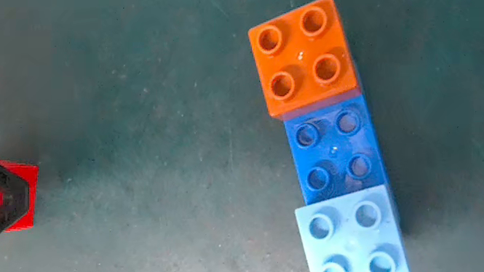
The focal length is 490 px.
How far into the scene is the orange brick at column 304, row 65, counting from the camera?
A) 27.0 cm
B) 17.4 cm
B
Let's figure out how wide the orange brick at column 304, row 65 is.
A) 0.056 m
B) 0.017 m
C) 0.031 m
C
